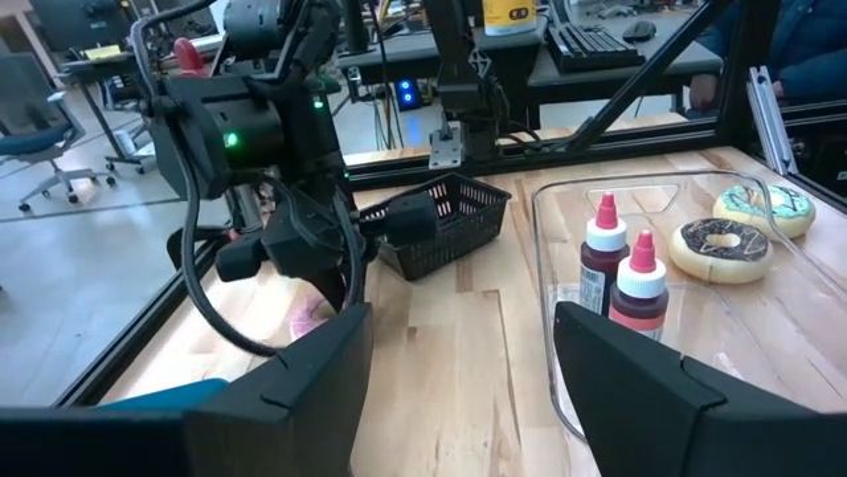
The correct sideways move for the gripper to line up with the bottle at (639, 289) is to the right.
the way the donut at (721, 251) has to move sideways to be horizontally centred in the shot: left.
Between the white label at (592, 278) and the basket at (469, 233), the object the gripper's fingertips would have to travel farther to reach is the basket.
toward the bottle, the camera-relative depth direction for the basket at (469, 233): closer
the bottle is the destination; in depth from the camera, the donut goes closer
